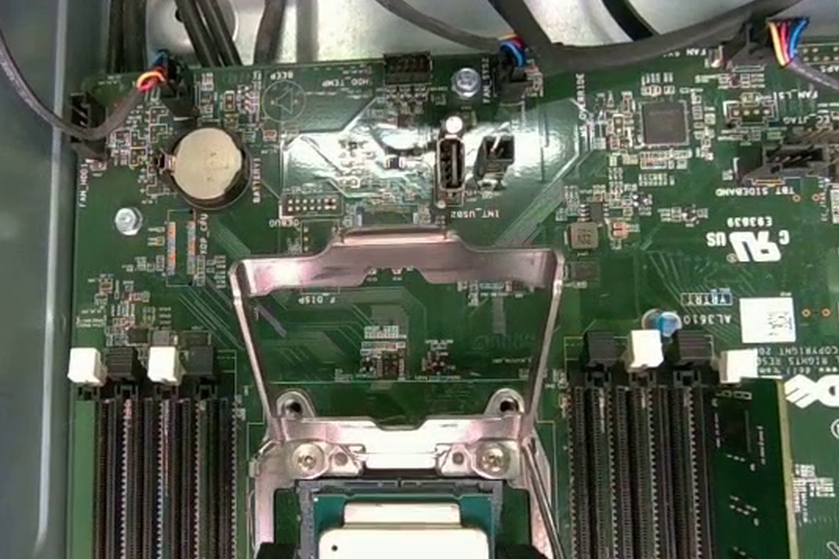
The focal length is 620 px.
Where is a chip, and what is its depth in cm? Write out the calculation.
Position in the image: (666, 121)
Edges: (642, 122), (686, 122)
Size in pixels = 686 - 642 = 44 px
Real size ≈ 1.1 cm
Distance = focal length * real size / size in pixels = 620 * 1.1 / 44 = 15.5 cm
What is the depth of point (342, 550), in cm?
14.9
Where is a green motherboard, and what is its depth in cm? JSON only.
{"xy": [686, 183], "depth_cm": 16.2}
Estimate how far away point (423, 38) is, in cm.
18.5
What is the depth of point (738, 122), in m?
0.162
